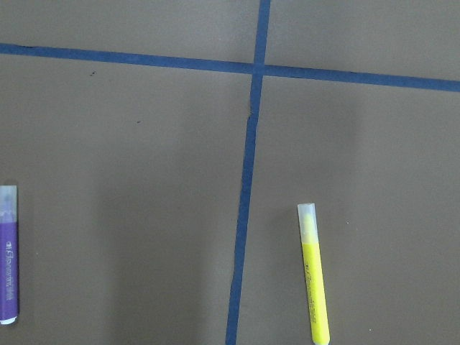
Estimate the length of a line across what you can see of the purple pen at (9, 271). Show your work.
Physical size ≈ 13.3 cm
Edge pixels: (9, 185), (9, 323)
Apparent size = 323 - 185 = 138 px
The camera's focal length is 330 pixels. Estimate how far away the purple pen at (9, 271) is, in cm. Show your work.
Distance from the camera = focal length · physical size / apparent size = 330 · 13.3 / 138 = 31.8 cm
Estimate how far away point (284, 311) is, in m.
0.32
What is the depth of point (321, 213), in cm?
31.6
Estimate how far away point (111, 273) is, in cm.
32.4
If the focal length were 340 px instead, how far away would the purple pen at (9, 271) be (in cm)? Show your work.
Distance from the camera = focal length · physical size / apparent size = 340 · 13.3 / 138 = 32.8 cm
